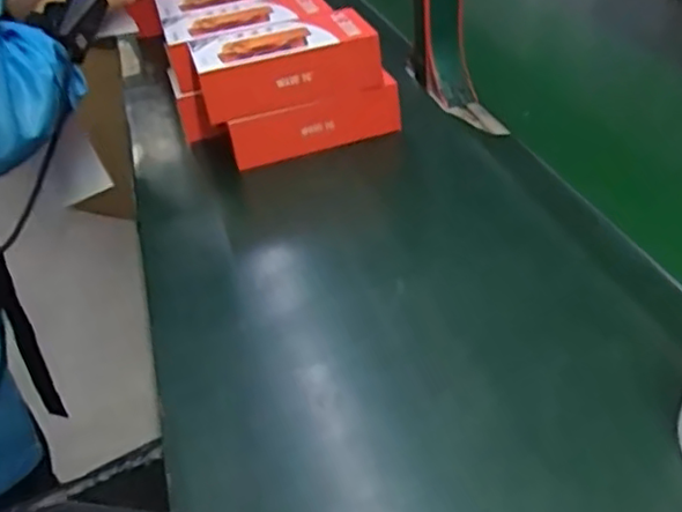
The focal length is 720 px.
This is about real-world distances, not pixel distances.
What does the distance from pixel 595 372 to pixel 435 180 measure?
27.0 cm

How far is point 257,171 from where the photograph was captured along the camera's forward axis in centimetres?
76.1

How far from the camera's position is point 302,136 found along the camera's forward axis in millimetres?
752

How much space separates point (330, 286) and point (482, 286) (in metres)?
0.12

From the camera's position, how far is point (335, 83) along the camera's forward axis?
2.384ft

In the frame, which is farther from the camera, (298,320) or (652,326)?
(298,320)

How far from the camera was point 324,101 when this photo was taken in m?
0.73

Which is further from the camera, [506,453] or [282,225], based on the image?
[282,225]

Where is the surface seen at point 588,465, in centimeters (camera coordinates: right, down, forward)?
(15.2, 12.7, 43.5)

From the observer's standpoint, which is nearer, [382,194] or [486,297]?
[486,297]

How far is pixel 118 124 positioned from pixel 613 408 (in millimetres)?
1372

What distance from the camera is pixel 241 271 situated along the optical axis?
25.07 inches

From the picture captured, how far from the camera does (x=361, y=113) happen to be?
0.75 m

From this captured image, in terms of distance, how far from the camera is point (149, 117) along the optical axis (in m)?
0.89

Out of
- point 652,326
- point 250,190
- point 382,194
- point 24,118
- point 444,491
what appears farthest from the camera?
point 250,190

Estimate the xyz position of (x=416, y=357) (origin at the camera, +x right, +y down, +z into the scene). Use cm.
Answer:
(5.4, 7.2, 50.9)

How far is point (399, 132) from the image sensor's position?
0.77 meters

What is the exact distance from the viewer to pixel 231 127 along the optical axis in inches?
28.66

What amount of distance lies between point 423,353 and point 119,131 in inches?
50.40

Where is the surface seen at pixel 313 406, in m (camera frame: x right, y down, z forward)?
(-0.018, 0.102, 0.493)

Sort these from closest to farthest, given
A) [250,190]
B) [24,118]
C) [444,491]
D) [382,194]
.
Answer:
[444,491] < [24,118] < [382,194] < [250,190]

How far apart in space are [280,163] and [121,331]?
97.3 cm

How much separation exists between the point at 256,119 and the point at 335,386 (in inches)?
13.01
